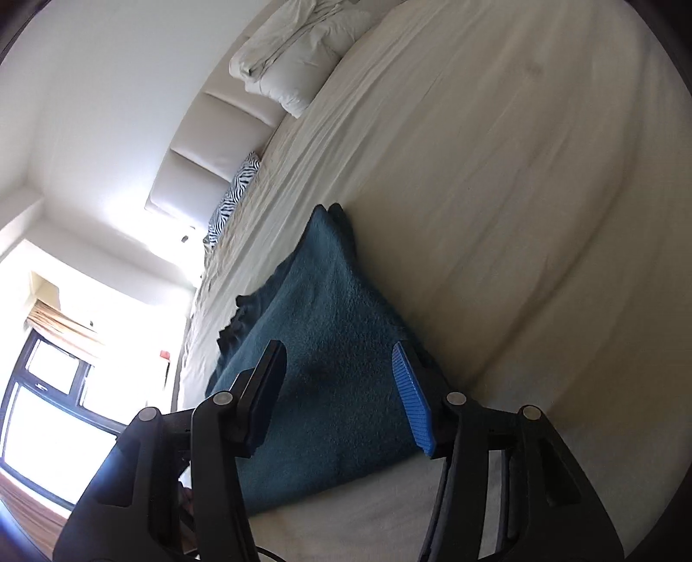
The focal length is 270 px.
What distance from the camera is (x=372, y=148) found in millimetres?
292

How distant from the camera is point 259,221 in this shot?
2.116 feet

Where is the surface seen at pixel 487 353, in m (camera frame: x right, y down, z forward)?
(0.069, 0.035, 0.106)

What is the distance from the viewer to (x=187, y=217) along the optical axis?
1697 millimetres

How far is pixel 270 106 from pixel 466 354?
1714 millimetres

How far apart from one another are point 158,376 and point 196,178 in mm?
1956

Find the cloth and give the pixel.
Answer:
[329,346]

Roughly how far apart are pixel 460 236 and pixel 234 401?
0.145 meters

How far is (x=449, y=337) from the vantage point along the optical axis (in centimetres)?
12.8

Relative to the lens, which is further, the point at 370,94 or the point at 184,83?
the point at 184,83

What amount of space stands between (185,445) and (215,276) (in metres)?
1.110

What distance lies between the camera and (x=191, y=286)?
2259 mm

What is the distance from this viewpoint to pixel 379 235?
21.5cm

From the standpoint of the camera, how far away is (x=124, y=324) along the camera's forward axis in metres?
1.875

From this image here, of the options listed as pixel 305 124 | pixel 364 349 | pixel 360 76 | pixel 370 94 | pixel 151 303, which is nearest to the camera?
pixel 364 349

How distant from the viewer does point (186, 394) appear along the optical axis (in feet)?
2.355

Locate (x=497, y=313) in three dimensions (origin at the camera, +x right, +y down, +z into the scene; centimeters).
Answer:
(7.6, 1.7, 11.1)

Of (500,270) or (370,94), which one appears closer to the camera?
(500,270)
